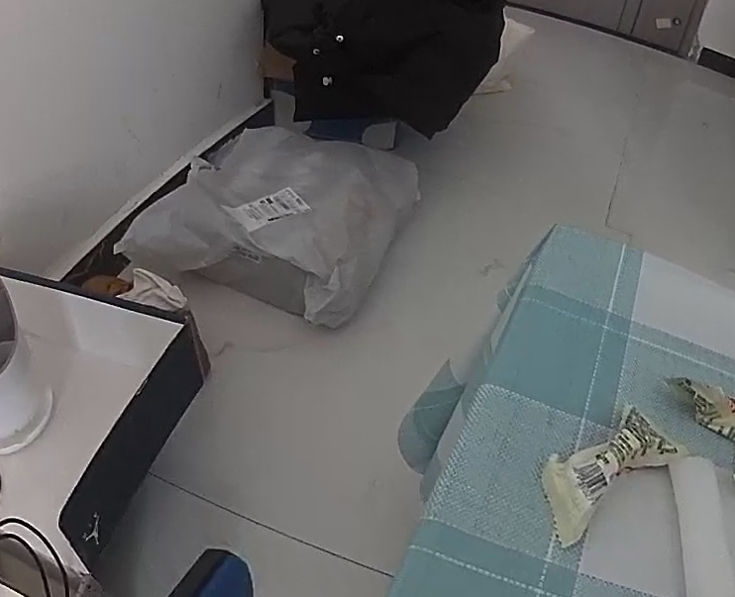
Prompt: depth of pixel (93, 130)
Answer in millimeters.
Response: 817 mm

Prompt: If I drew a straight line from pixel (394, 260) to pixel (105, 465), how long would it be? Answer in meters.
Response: 0.601 m

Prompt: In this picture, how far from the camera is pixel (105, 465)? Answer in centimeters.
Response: 48.2 cm

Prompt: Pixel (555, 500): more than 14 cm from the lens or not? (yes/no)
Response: Yes

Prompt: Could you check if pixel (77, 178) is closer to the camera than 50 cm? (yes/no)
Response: No

